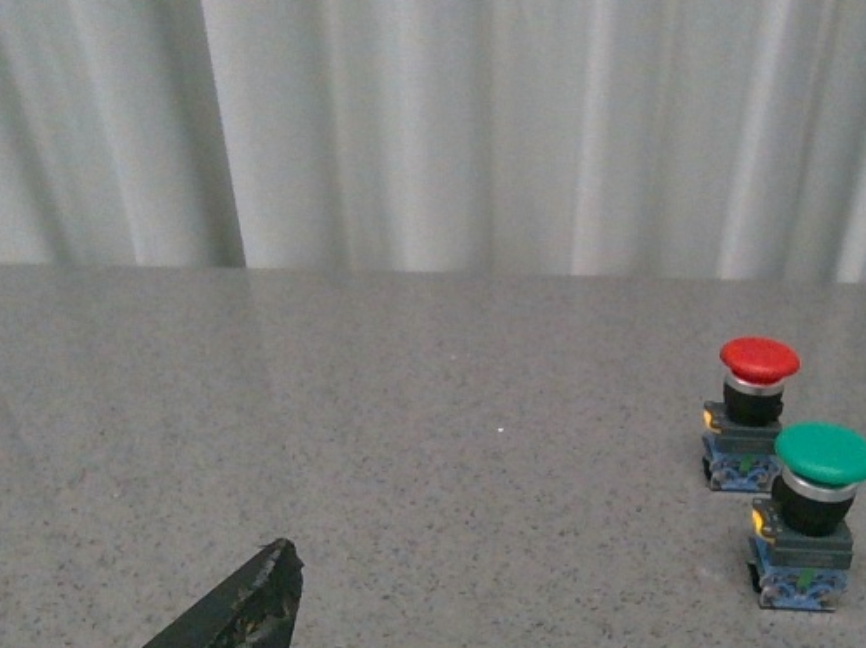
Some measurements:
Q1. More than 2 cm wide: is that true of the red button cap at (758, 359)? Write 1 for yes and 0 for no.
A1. 1

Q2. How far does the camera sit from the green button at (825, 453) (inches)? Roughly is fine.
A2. I'd estimate 10 in.

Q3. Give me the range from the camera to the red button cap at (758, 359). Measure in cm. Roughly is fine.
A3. Close to 34 cm.

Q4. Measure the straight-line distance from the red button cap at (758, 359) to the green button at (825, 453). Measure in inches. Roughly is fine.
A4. Just about 3 in.

